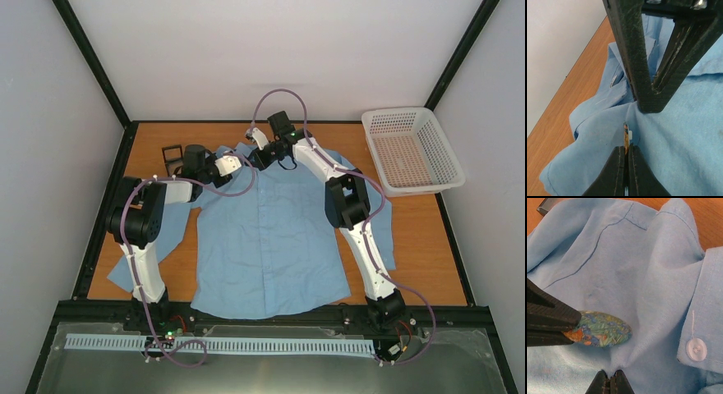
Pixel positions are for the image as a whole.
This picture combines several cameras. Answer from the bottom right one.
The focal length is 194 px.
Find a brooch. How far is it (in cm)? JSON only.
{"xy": [603, 329], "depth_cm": 9.7}
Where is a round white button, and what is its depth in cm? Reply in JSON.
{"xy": [696, 349], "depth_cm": 9.7}
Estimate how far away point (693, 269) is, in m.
0.110
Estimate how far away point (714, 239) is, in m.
0.172
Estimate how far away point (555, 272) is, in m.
0.217
